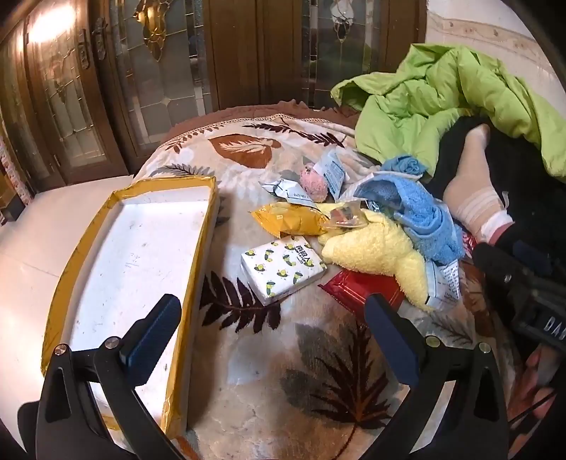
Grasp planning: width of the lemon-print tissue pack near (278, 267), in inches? 3.0 inches or so.
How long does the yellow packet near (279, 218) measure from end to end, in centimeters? Roughly 7.5 centimeters.
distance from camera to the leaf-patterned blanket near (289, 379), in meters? 0.155 meters, roughly.
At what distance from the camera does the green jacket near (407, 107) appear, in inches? The depth is 15.0 inches.
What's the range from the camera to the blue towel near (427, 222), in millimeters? Close to 172 millimeters.
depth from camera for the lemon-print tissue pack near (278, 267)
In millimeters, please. 207 millimeters.
